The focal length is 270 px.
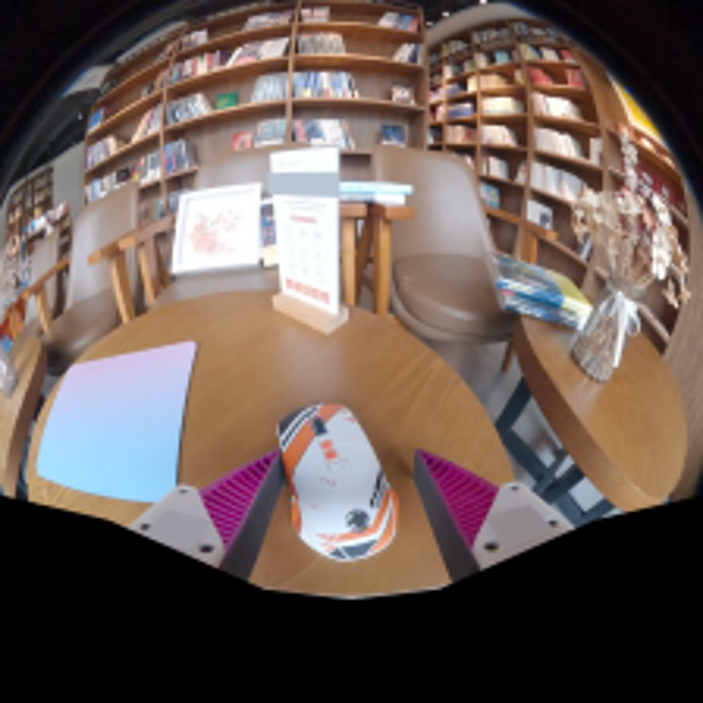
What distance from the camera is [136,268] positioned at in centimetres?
67.6

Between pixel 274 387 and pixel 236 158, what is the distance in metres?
0.888

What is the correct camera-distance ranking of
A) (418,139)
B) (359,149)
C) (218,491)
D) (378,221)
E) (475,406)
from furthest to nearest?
1. (359,149)
2. (418,139)
3. (378,221)
4. (475,406)
5. (218,491)

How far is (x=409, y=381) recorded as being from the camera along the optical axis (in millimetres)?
271

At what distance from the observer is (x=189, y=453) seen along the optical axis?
0.627 ft

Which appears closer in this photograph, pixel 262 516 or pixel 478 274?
pixel 262 516

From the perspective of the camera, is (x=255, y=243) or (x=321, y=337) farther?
(x=255, y=243)

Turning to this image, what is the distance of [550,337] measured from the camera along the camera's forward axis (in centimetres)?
34.9

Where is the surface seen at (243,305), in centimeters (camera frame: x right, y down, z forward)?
(-15.8, -6.5, 37.5)

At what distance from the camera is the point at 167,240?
1.489 metres

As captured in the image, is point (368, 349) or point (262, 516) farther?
point (368, 349)

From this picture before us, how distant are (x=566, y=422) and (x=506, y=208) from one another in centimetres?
269.8

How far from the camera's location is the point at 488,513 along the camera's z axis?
3.17 inches

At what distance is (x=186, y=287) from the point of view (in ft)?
2.106

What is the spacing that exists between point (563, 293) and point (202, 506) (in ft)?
1.831

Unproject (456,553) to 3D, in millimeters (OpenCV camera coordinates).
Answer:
(37, 71, 70)

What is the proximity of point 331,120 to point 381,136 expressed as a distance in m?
0.368

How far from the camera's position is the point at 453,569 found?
68 mm

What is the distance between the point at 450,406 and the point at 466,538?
18.6 centimetres

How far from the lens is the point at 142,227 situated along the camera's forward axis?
0.598 metres

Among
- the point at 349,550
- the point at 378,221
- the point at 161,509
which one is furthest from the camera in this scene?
the point at 378,221

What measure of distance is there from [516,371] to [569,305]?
2.722ft

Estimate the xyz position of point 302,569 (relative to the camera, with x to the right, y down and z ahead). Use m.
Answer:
(-0.032, 0.142, 0.132)
